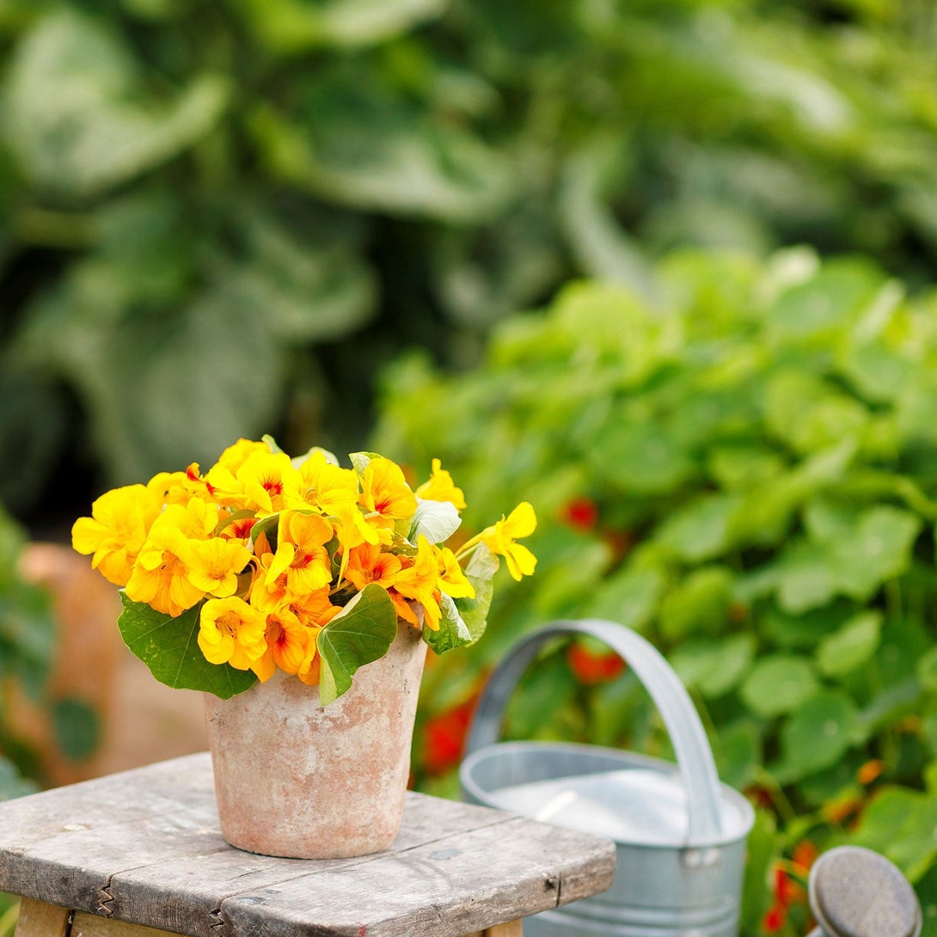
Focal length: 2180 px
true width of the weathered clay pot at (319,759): 0.12 m
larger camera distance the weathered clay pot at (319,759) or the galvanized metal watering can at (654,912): the galvanized metal watering can
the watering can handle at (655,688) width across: 0.17 m
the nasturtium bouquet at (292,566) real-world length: 0.26 m
